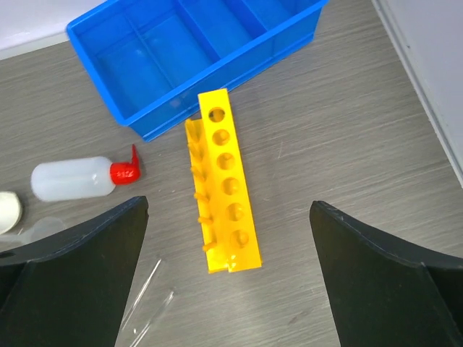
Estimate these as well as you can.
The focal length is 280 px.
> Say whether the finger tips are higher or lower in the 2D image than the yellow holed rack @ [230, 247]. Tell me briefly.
In the 2D image, the finger tips appear higher than the yellow holed rack @ [230, 247].
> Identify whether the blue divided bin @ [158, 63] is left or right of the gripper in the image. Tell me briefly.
Going by the photo, left.
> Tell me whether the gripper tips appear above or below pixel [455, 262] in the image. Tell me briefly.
The gripper tips appear above pixel [455, 262] in the image.
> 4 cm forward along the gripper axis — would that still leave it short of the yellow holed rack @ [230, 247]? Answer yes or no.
Yes
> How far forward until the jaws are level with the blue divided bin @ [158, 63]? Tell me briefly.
Around 34.5 cm forward.
